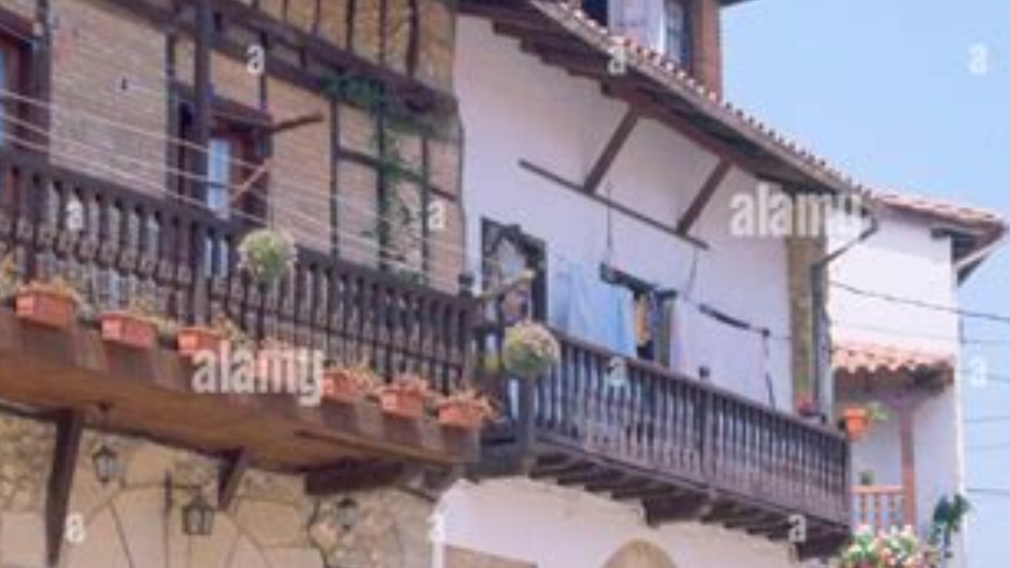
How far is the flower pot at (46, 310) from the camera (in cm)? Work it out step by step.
Opposite edges: (14, 300), (77, 317)
Real size ≈ 34.0 cm
Size in pixels = sqrt((77 - 14)^2 + (317 - 300)^2) = 65 px
Focal length ≈ 2070 px
Distance from the camera = focal length * real size / size in pixels = 2070 * 34.0 / 65 = 1082.8 cm
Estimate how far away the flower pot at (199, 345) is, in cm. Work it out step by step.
Opposite edges: (176, 337), (227, 341)
Real size ≈ 28.7 cm
Size in pixels = sqrt((227 - 176)^2 + (341 - 337)^2) = 51 px
Distance from the camera = focal length * real size / size in pixels = 2070 * 28.7 / 51 = 1164.9 cm
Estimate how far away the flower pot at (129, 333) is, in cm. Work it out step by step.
Opposite edges: (99, 325), (158, 335)
Real size ≈ 32.5 cm
Size in pixels = sqrt((158 - 99)^2 + (335 - 325)^2) = 60 px
Distance from the camera = focal length * real size / size in pixels = 2070 * 32.5 / 60 = 1121.2 cm
